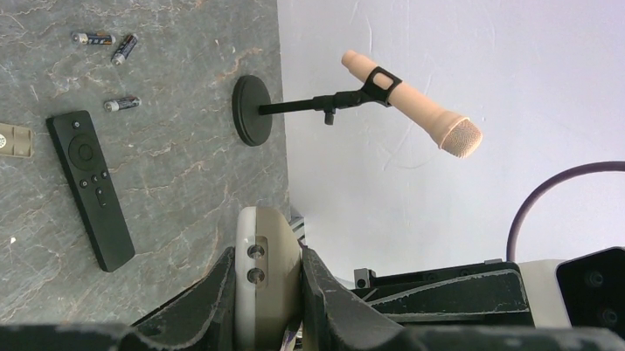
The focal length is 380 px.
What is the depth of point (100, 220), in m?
0.35
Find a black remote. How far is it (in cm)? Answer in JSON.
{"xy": [71, 128], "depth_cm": 32.0}
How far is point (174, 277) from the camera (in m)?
0.47
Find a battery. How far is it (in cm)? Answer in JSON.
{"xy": [128, 44], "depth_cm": 37.8}
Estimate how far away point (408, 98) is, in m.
0.51
